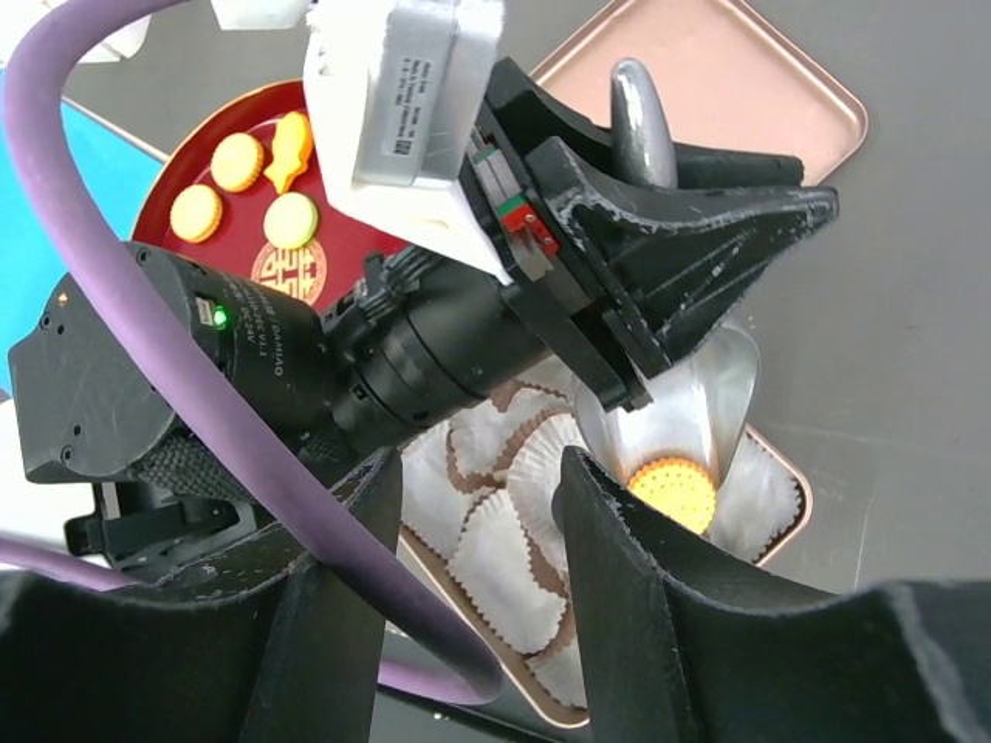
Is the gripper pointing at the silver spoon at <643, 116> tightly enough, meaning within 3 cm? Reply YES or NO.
NO
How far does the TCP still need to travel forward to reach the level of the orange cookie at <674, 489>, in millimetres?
77 mm from the fingertips.
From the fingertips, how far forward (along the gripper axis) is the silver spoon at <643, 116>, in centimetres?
Still 8.6 cm.
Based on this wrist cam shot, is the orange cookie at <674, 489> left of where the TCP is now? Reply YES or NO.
NO
